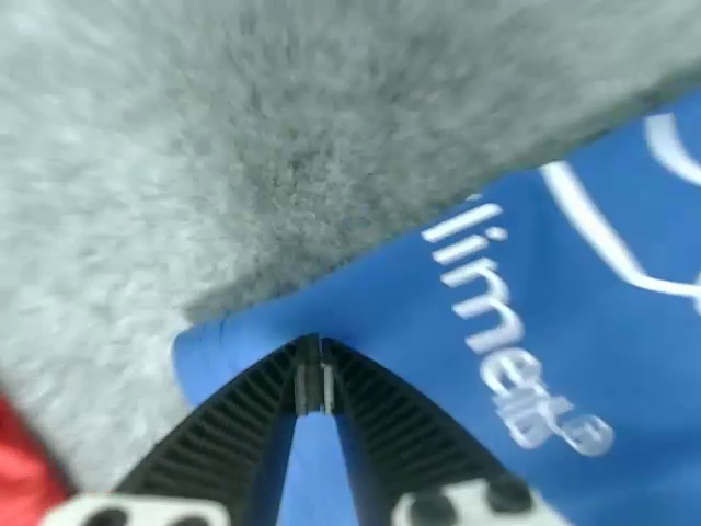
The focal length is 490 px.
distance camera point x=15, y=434 Around 14.4 cm
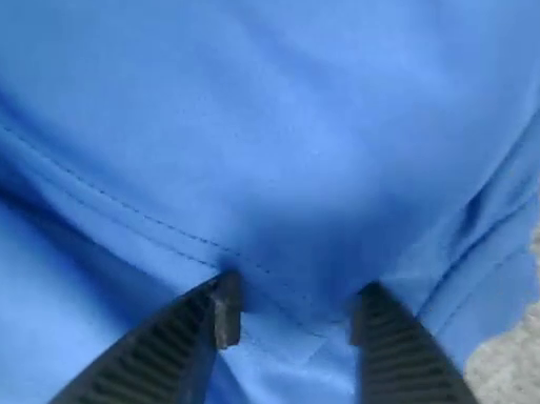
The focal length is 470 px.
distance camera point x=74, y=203 Around 11.6 cm
